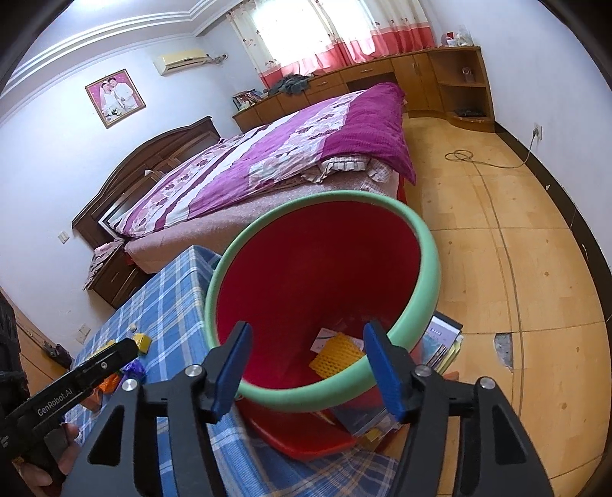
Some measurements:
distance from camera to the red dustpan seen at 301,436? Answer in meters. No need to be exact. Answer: 0.22
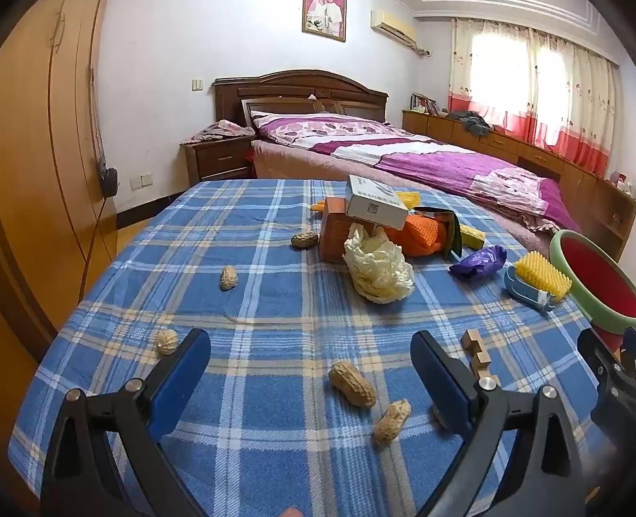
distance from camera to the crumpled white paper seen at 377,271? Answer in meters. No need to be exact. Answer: 0.18
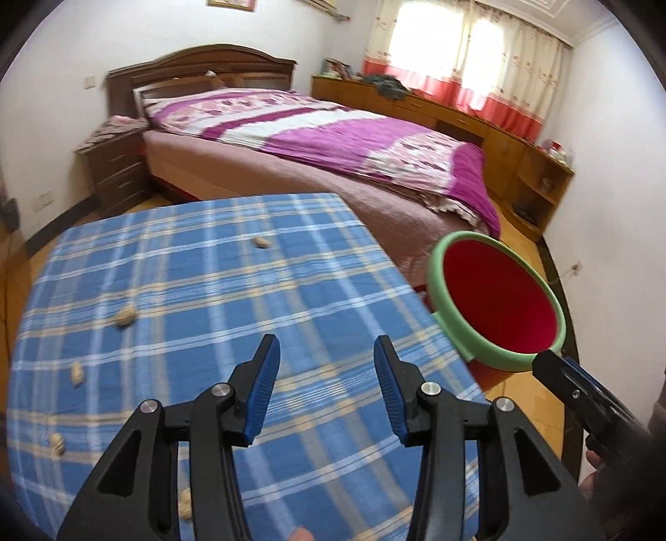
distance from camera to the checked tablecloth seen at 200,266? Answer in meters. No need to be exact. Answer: 0.29
